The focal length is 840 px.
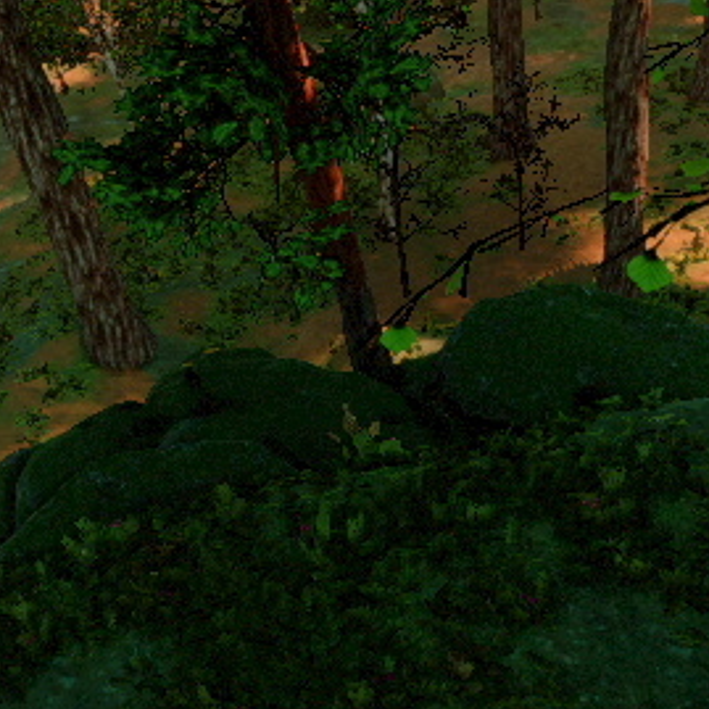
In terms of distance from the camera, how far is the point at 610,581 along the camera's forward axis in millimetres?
7226

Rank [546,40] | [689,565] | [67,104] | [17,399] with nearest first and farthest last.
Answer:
[689,565] → [17,399] → [546,40] → [67,104]

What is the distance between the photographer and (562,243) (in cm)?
2689

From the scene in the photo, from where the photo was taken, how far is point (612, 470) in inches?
315

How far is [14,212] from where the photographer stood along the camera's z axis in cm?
3715

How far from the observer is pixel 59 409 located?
22.8 metres

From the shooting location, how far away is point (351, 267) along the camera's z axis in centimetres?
1355

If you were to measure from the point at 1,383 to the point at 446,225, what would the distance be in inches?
588

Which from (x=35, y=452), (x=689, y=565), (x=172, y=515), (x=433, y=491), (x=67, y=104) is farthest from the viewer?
(x=67, y=104)

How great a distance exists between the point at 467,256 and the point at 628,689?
4.55 meters

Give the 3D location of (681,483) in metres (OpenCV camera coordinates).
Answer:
(2.93, 1.24, 7.93)

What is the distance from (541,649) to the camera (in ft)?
21.8

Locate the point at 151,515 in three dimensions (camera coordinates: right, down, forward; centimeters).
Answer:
(-233, 187, 926)

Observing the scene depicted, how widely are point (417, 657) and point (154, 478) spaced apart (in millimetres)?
4639

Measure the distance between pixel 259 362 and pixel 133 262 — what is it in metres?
17.7

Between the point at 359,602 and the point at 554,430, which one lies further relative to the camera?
the point at 554,430

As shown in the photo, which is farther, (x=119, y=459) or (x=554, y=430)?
(x=119, y=459)

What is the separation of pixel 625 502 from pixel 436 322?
56.3ft

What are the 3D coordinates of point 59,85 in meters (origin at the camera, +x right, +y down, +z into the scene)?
(-18.47, -16.21, 53.13)

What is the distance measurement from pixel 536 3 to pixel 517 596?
4161cm

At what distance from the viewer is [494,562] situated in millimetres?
7366

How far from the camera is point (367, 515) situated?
7953 millimetres

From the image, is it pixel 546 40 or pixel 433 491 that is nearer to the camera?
pixel 433 491
